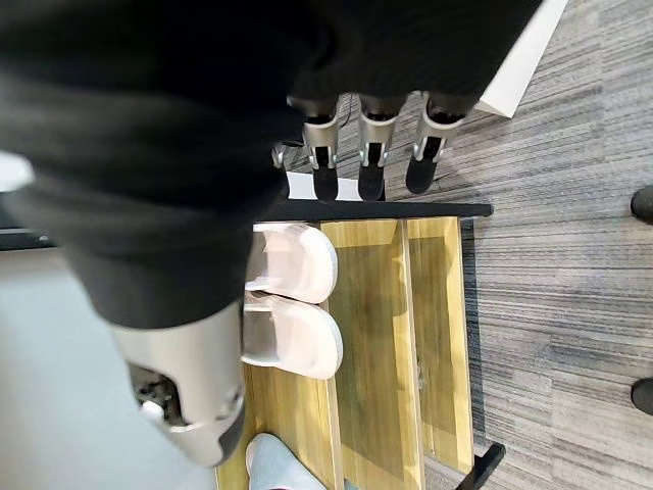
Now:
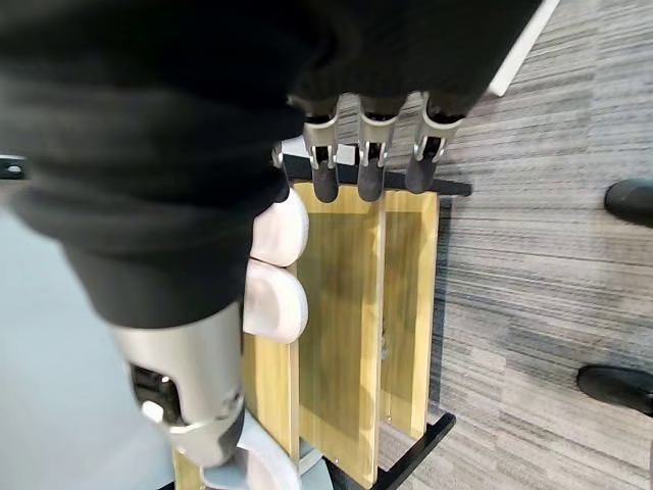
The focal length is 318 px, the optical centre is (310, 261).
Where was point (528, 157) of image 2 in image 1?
[545, 172]
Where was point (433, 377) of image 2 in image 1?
[475, 404]
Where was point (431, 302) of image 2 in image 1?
[464, 326]
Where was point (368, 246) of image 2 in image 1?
[395, 275]
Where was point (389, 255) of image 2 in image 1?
[416, 282]
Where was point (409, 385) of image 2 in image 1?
[451, 415]
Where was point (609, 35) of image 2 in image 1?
[612, 48]
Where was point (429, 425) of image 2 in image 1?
[477, 457]
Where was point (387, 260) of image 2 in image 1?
[414, 287]
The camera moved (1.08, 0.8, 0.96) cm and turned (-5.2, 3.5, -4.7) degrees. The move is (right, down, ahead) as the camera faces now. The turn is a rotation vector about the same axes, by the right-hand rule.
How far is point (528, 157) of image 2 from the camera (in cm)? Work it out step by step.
Match in image 1: (545, 172)
Lens distortion: small
With the camera's turn undone = (545, 172) rotated by (5.2, -3.5, 4.7) degrees = (529, 163)
Shift in y = 163 - 157 = 6 px, too small to triangulate
Depth by eye ≈ 52.8 cm
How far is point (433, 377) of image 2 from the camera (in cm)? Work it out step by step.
Match in image 1: (475, 404)
Lens distortion: small
With the camera's turn undone = (475, 404) rotated by (5.2, -3.5, 4.7) degrees = (435, 379)
Shift in x = 435 - 433 = 2 px, too small to triangulate
Depth by eye ≈ 69.3 cm
